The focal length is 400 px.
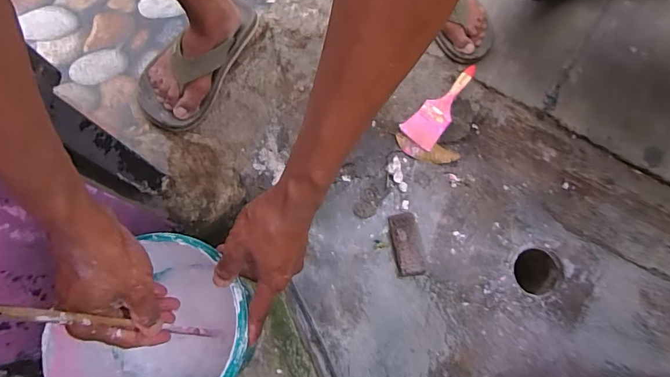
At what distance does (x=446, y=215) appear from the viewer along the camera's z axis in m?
0.71

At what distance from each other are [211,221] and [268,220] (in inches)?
13.24

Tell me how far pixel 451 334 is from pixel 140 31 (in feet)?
2.43

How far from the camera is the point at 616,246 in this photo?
693 millimetres

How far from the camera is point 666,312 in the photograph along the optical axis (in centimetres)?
66.3

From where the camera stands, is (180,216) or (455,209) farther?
(455,209)

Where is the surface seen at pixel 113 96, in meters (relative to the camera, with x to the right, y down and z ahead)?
(-0.344, -0.144, 0.642)

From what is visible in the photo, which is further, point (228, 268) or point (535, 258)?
point (535, 258)

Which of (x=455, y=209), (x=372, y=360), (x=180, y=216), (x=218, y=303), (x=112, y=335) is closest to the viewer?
(x=112, y=335)

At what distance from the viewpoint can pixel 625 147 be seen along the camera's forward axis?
696mm

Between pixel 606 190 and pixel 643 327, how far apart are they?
24.4 cm

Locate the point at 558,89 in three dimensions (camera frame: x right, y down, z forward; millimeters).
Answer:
(427, -188, 723)

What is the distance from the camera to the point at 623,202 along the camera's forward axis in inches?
27.28

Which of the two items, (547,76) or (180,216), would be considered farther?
(547,76)

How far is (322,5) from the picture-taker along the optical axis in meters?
0.78

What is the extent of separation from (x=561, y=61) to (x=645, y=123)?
0.629 ft

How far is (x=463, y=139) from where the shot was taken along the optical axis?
2.416ft

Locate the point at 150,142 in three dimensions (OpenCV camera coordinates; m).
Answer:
(-0.273, -0.069, 0.612)

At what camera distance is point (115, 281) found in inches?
11.75

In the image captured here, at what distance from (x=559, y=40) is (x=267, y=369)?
77.8cm

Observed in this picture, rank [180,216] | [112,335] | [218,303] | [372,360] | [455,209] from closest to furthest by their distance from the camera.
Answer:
[112,335], [218,303], [180,216], [372,360], [455,209]

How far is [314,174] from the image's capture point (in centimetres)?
28.2

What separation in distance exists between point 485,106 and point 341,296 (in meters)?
0.44
